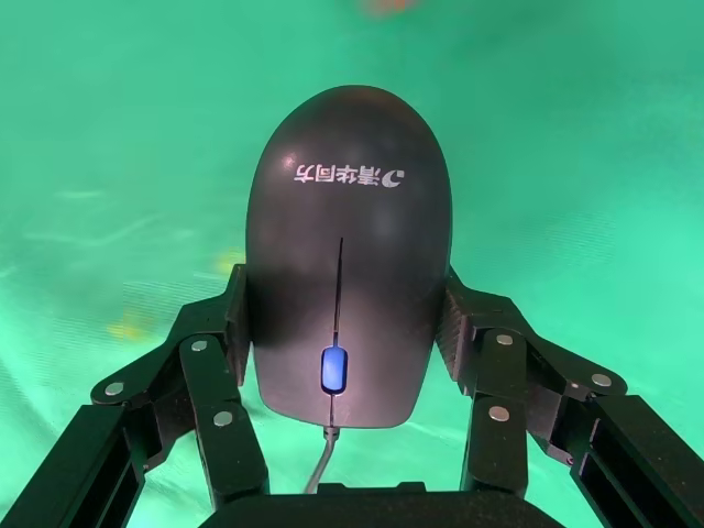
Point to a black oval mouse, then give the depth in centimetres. column 348, row 248, 13 cm
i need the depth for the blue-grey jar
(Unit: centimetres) can't see any blue-grey jar
